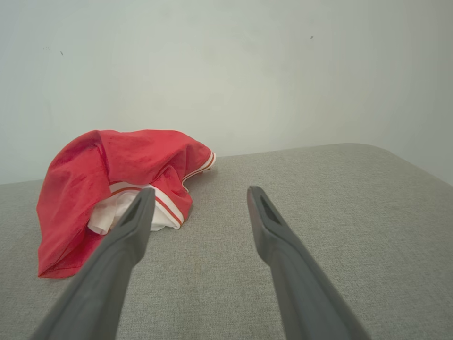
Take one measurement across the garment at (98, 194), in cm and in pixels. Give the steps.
Actual size ≈ 23.9 cm
Endpoints: (40, 221), (207, 146)
Apparent size = √((207 - 40)² + (221 - 146)²) = 183 px
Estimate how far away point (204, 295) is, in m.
0.204
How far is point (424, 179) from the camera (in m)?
0.328
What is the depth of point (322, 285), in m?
0.063
